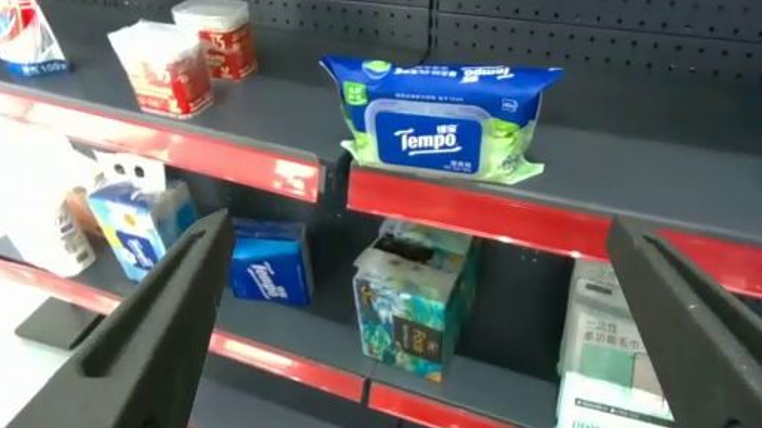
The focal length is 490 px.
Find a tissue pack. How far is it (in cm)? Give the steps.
Position in the image: (271, 271)
Edge pixels: (269, 299), (275, 222)
Apparent size = √((275 − 269)² + (299 − 222)²) = 77 px
Physical size ≈ 13.1 cm
Distance = focal length × physical size ÷ apparent size = 490 × 13.1 ÷ 77 = 83.4 cm
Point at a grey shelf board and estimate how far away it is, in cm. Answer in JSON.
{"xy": [274, 115], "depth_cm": 54.0}
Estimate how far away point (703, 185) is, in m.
0.45
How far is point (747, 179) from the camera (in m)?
0.46
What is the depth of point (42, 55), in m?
0.61
